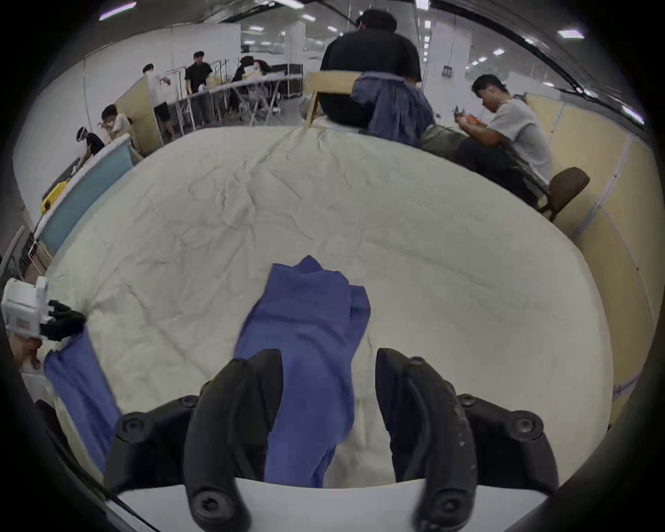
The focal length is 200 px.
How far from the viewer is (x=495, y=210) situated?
14.28 inches

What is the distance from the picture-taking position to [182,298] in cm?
19.0

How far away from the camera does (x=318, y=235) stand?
10.26 inches

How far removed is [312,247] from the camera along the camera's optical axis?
0.812 feet

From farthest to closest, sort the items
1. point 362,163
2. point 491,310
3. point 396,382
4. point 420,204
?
point 362,163, point 420,204, point 491,310, point 396,382

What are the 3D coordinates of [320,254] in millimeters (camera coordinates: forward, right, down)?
(241, -15, -15)

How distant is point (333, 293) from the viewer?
0.624ft

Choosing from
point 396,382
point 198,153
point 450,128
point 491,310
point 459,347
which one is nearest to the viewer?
point 396,382

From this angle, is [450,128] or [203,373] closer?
[203,373]

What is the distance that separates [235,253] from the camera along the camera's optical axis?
235 mm

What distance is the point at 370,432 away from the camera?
0.420 feet

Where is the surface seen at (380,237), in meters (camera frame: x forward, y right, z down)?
(0.265, 0.066, -0.040)

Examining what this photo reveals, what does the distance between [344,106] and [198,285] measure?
0.859 meters

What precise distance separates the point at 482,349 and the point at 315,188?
0.352 metres

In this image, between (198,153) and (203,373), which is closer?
(203,373)

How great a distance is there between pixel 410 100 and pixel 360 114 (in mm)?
229

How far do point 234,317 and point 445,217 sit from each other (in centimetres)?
36.0

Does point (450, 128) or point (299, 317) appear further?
point (450, 128)

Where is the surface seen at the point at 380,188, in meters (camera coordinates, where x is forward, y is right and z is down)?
(0.346, 0.091, -0.149)

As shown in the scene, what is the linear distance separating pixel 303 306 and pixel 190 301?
140 mm

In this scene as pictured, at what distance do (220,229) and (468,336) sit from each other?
1.181 feet

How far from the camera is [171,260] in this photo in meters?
0.221

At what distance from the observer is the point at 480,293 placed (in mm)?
219
